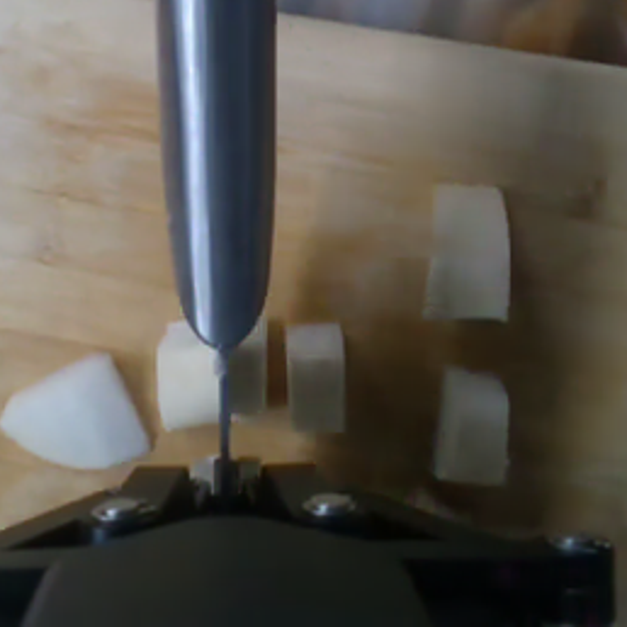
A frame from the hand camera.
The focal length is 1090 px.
For the white radish at <69, 419>, the width is 3.4 cm.
The real width of the small slice at <467, 273> is roughly 1.8 cm.
